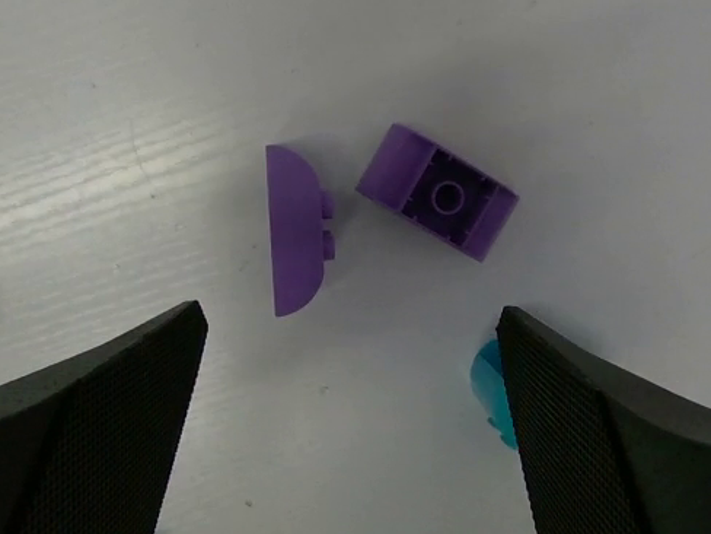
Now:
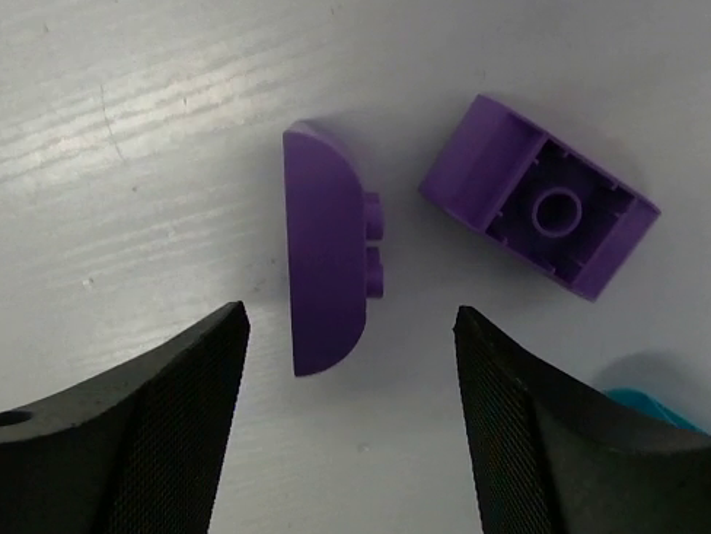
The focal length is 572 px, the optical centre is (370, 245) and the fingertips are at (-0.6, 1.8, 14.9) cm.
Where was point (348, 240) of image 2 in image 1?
[310, 219]
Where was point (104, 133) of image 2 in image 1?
[132, 156]
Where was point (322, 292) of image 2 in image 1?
[293, 256]
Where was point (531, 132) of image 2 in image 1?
[426, 144]
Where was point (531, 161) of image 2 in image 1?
[427, 163]
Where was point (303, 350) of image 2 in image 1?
[281, 298]
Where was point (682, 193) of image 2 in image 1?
[535, 186]
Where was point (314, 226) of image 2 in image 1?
[287, 210]
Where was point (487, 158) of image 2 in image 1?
[399, 162]
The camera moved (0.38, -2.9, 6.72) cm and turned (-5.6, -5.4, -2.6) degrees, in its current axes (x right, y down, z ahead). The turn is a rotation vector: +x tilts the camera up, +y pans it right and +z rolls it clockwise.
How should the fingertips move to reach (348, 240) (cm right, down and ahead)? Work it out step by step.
Match in image 1: (310, 219)
Lens distortion: small
Corrected for the turn = (310, 219) rotated by (5.6, 5.4, 2.6) degrees = (366, 161)
Shift in y = 161 - 240 = -79 px
Pixels from centre = 161 - 245 = -84 px
Depth = (focal length * move down - pixels from centre * move ahead) / shift = (572 * (-2.9) - (-84) * 6.72) / (-79) = (-1658.8 - (-564.48)) / (-79) = -1094.32 / (-79) = 13.9 cm
Right of the camera = (x - centre x) * depth / focal length = (348 - 370) * 13.9 / 572 = -0.5 cm
Down from the camera = (y - centre y) * depth / focal length = (240 - 245) * 13.9 / 572 = -0.1 cm
From the fingertips = (right, down, depth) - fingertips = (-0.5, -0.1, 13.9) - (-0.6, 1.8, 14.9) = (0.1, -1.9, -1.0) cm
Between the fingers? no
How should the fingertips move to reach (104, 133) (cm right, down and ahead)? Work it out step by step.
Match in image 1: (132, 156)
Lens distortion: small
Corrected for the turn = (132, 156) rotated by (5.6, 5.4, 2.6) degrees = (194, 92)
Shift in x = 194 - 104 = 90 px
Pixels from centre = 194 - 370 = -176 px
Depth = (focal length * move right - pixels from centre * move ahead) / shift = (572 * 0.38 - (-176) * 6.72) / 90 = (217.36 - (-1182.72)) / 90 = 1400.08 / 90 = 15.6 cm
Right of the camera = (x - centre x) * depth / focal length = (104 - 370) * 15.6 / 572 = -7.3 cm
Down from the camera = (y - centre y) * depth / focal length = (133 - 245) * 15.6 / 572 = -3.1 cm
From the fingertips = (right, down, depth) - fingertips = (-7.3, -3.1, 15.6) - (-0.6, 1.8, 14.9) = (-6.7, -4.9, 0.7) cm
Between the fingers? no
